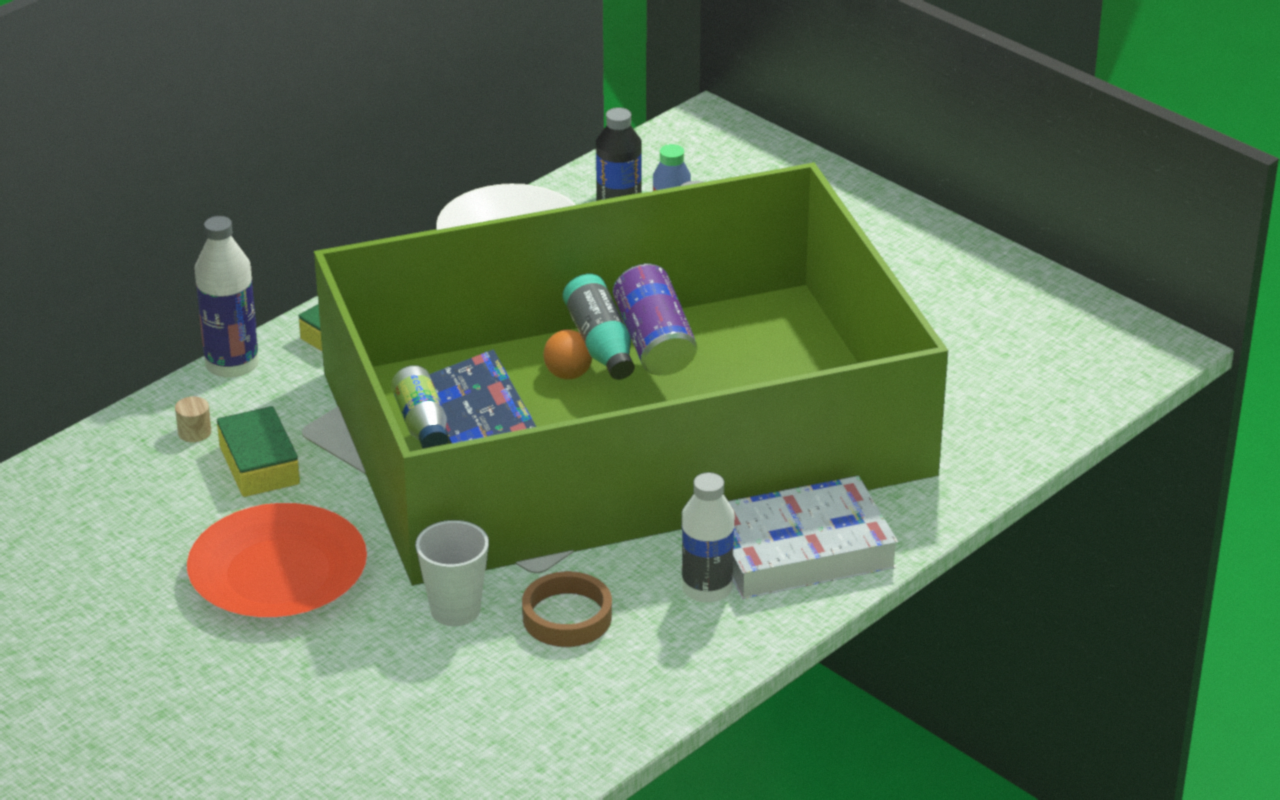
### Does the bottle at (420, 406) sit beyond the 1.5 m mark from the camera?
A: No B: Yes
B

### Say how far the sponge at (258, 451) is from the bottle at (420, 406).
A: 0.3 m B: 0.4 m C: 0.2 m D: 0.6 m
C

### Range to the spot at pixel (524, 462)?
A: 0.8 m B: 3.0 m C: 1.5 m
B

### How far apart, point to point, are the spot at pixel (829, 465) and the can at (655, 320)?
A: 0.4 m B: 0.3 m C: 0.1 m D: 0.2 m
B

